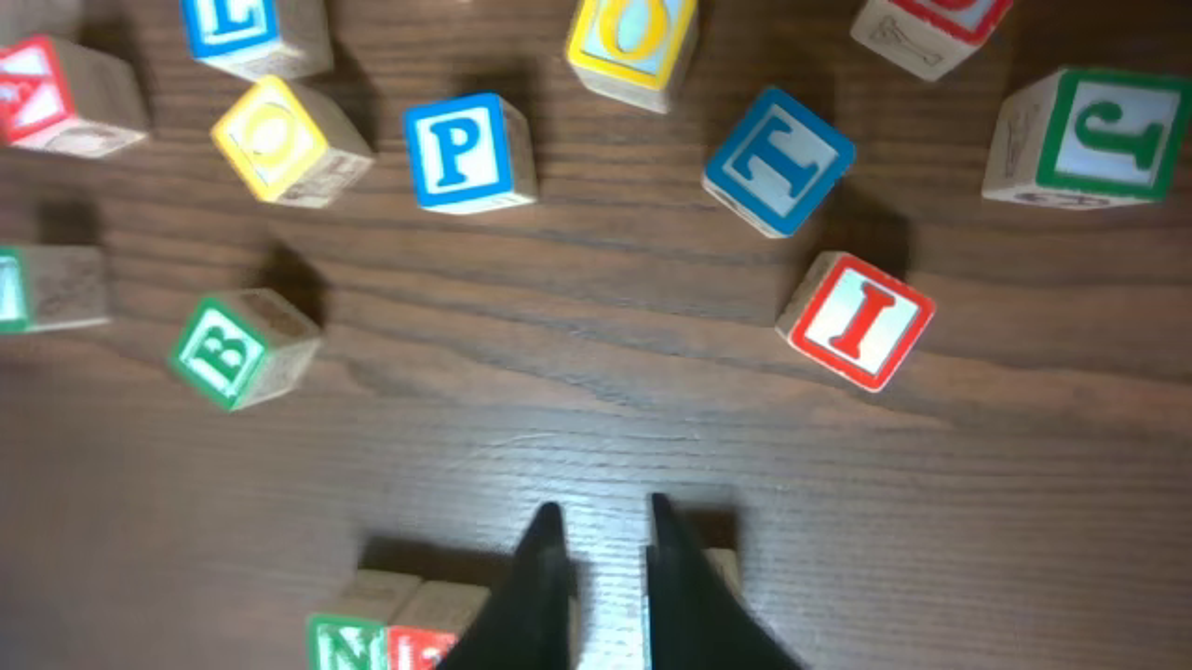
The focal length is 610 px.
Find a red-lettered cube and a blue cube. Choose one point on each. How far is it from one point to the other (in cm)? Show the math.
Red-lettered cube: pixel (853, 319), depth ~ 16.5 cm
Blue cube: pixel (466, 131), depth ~ 17.7 cm
Gap in the image plane ~ 12.2 cm
Depth gap = 17.7 - 16.5 = 1.2 cm
Distance = sqrt(gap in the image plane**2 + depth gap**2) = sqrt(12.2**2 + 1.2**2) = 12.3 cm
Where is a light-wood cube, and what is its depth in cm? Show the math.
Pixel: (295, 149)
Opposite edges: (246, 182), (336, 107)
Size in the image = sqrt((336 - 246)**2 + (182 - 107)**2) = 117 px
Physical size ~ 3.9 cm
Distance from the camera = focal length * physical size / size in the image = 610 * 3.9 / 117 = 20.3 cm
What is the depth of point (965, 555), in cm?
19.6
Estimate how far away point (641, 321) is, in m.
0.20
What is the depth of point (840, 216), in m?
0.19
